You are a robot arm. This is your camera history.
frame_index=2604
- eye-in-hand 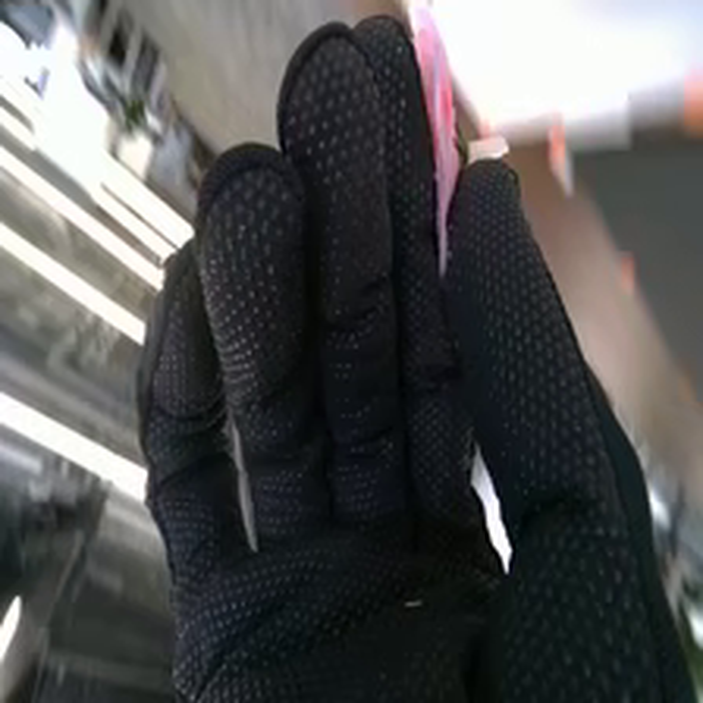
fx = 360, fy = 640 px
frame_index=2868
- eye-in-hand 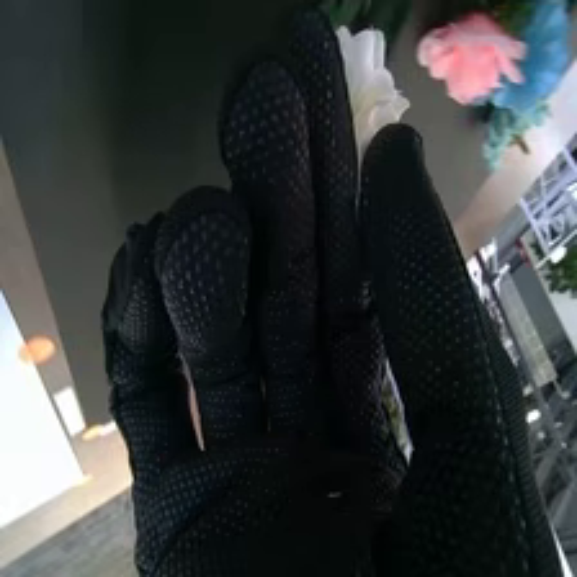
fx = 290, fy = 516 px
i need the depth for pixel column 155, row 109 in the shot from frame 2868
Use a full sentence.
The z-distance from the camera to pixel column 155, row 109 in the shot from frame 2868 is 10.9 cm.
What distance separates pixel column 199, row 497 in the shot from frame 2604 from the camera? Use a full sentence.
Pixel column 199, row 497 in the shot from frame 2604 sits 9.5 cm from the camera.
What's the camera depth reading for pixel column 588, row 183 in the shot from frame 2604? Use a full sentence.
The camera sees pixel column 588, row 183 in the shot from frame 2604 at a depth of 26.0 cm.
